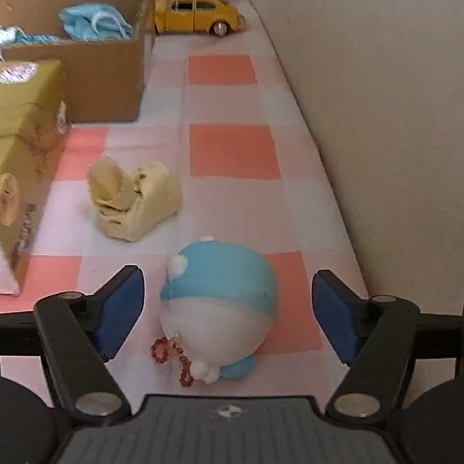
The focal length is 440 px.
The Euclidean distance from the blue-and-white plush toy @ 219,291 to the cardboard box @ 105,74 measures 193 millimeters.
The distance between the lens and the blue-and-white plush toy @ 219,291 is 125 millimeters.
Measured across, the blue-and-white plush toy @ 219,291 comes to 36 millimeters.
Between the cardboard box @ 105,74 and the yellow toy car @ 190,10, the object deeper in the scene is the yellow toy car.
